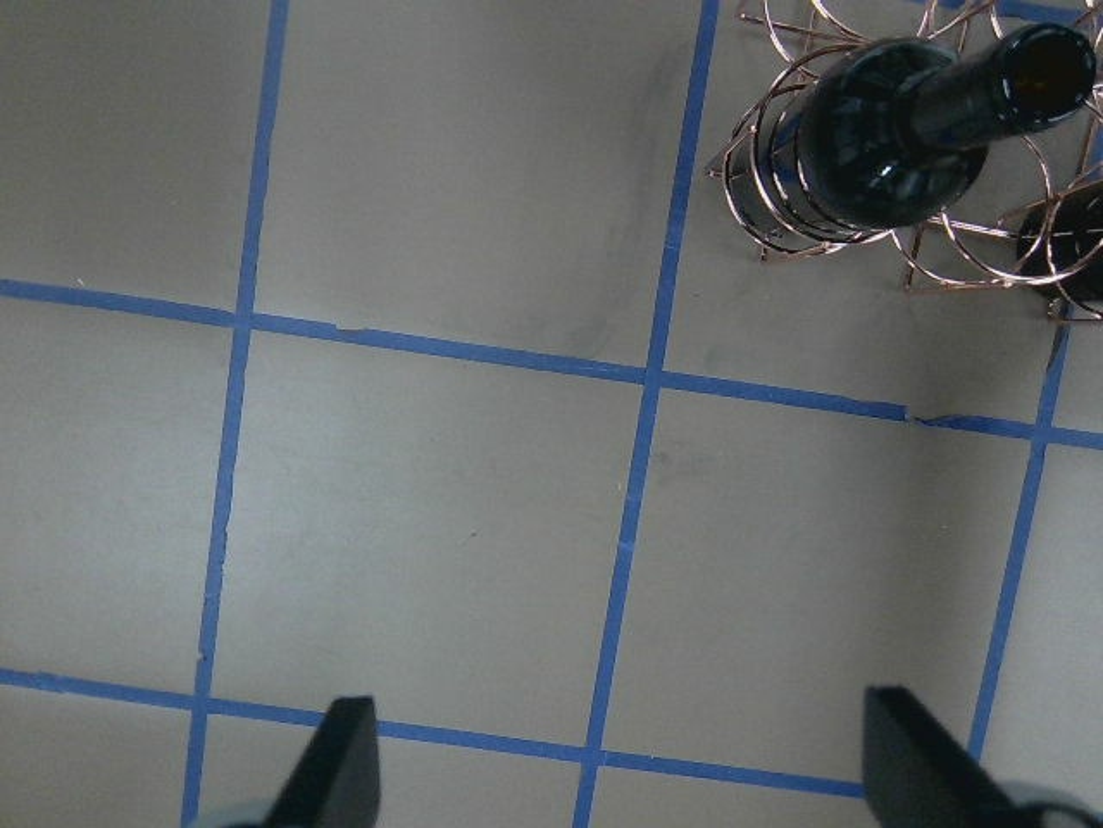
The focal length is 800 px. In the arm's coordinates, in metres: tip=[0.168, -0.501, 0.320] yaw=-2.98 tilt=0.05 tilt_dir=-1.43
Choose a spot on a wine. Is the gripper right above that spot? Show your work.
Wine: at (883, 142)
Where the gripper would land: (576, 487)
Error right in the image ≈ 0.110 m
Error up in the image ≈ 0.150 m
Image right, in the arm's axes = (cos(yaw), sin(yaw)) = (cos(-2.98), sin(-2.98)) = (-0.987, -0.161)
Image up, in the arm's axes = (-sin(yaw), cos(yaw)) = (0.161, -0.987)
Move = error right × image right + error up × image up = 0.110 × (-0.987, -0.161) + 0.150 × (0.161, -0.987) = (-0.084, -0.166) m
Goal = tip + move = (0.168, -0.501) + (-0.084, -0.166) = (0.084, -0.667) m
Distance to move = √((-0.084)² + (-0.166)²) = 0.186 m
Lined up (within 0.02 m)? 0.186 ≥ 0.02, so no
